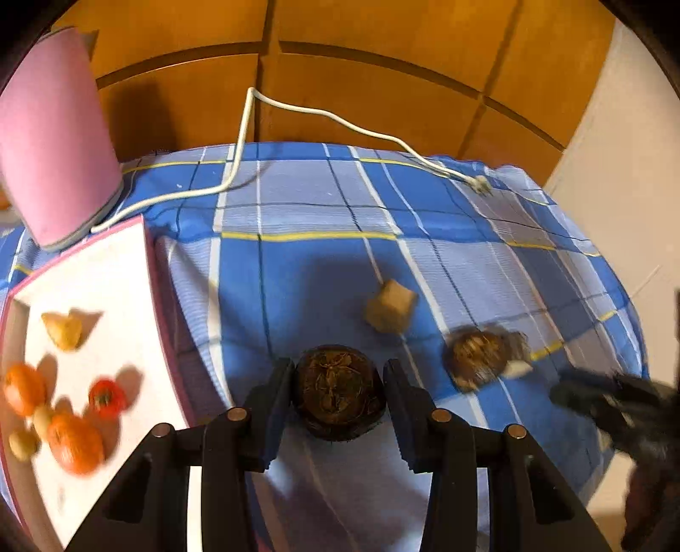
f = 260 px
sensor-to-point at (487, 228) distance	307 mm
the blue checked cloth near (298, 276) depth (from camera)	197 mm
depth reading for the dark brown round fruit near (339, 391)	101 mm
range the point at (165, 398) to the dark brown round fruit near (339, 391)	107 mm
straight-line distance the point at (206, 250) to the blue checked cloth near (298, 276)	79 mm
